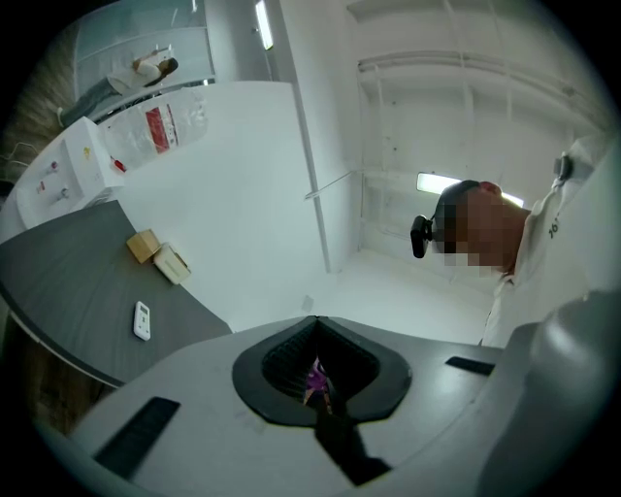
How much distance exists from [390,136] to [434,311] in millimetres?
2546

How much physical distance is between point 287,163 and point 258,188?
0.342 metres

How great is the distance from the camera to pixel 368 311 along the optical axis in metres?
1.795

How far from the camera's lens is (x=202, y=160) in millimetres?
649

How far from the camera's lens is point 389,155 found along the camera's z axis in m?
1.801

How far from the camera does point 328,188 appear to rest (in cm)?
154.0

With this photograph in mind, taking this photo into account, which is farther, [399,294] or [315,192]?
[399,294]

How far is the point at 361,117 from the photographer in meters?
1.632

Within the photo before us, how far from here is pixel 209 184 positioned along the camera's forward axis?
2.389 feet

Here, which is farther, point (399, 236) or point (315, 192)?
point (399, 236)

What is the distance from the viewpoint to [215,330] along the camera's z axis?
74.5 centimetres

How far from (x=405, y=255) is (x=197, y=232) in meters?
2.798

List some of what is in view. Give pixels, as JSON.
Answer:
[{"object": "ceiling strip lamp", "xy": [262, 23]}]

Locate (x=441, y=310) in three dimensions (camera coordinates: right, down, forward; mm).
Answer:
(1836, 910, 1581)

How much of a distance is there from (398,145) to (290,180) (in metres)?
1.711

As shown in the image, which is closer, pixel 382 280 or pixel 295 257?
pixel 295 257

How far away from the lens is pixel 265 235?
45.69 inches

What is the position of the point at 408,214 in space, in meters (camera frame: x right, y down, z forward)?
(1.464, -0.497, 1.993)
